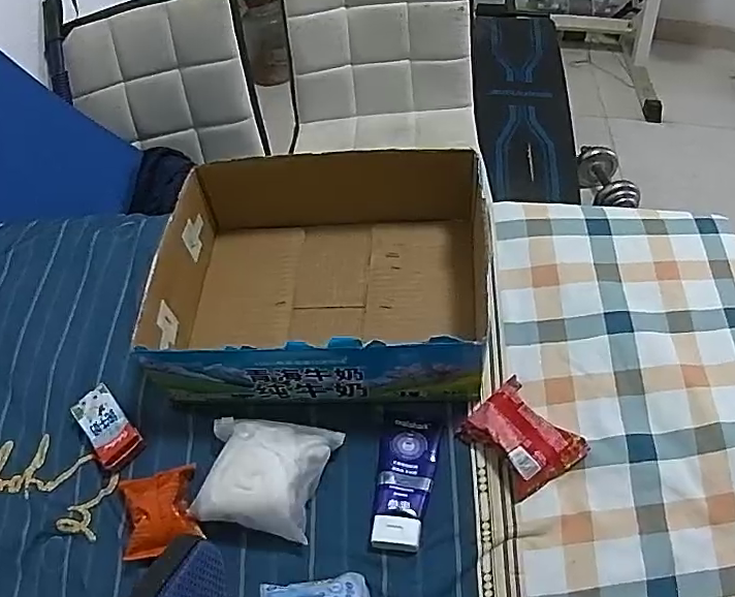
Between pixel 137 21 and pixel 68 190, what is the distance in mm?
374

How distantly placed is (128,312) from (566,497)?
1.873 feet

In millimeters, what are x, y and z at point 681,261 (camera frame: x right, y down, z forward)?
(395, -53, 734)

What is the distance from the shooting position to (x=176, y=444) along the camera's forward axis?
2.178 ft

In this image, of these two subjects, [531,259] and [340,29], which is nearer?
[531,259]

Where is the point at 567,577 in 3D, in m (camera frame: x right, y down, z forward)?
(0.181, 0.262, 0.531)

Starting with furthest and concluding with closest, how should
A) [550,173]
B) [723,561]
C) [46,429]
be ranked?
[550,173] → [46,429] → [723,561]

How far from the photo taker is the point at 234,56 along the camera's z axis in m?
1.231

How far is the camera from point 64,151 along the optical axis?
3.684 feet

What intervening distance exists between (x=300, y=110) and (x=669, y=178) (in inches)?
47.49

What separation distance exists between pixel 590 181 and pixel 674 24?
117.6 centimetres

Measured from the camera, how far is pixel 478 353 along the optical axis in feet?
1.912

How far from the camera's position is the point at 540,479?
588mm

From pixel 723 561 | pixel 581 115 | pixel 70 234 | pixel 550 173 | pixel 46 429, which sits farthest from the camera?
pixel 581 115

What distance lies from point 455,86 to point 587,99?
975 mm

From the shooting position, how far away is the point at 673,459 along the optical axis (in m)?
0.583

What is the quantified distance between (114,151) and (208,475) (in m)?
0.893

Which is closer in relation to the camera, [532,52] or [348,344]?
[348,344]

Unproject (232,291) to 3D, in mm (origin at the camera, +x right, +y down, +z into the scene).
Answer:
(-169, -10, 779)

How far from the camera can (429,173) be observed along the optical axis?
2.472ft

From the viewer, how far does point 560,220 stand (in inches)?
31.18

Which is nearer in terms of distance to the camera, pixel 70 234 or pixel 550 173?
pixel 70 234

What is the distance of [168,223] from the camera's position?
0.714 meters
